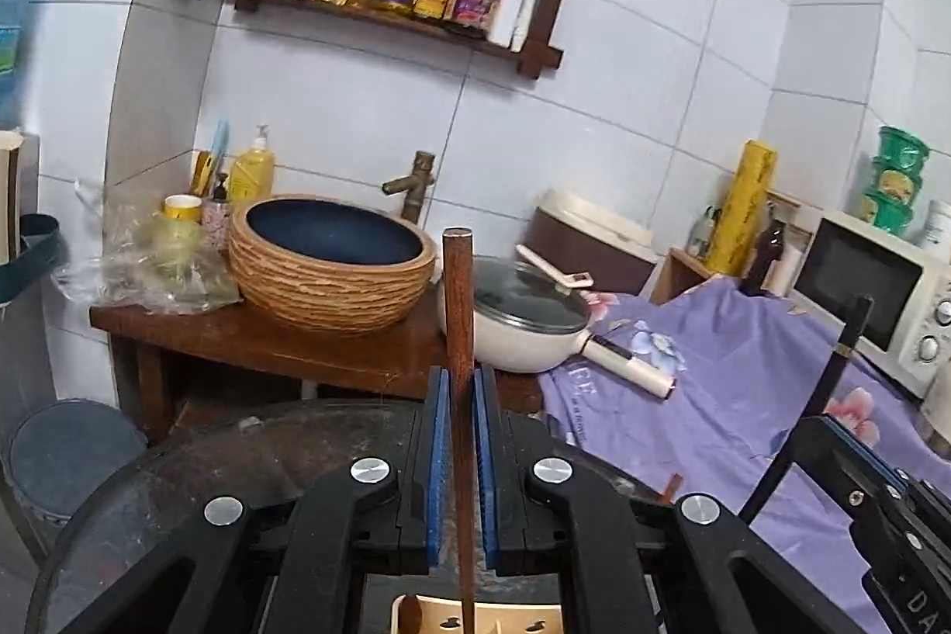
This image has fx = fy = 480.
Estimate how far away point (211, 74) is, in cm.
92.4
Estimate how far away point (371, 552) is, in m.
0.07
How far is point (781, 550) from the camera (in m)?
0.52
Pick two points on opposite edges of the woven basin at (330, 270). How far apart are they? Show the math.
Actual span ≈ 35.2 cm
Opposite edges: (227, 249), (430, 285)
Apparent span = √((430 − 227)² + (285 − 249)²) = 206 px
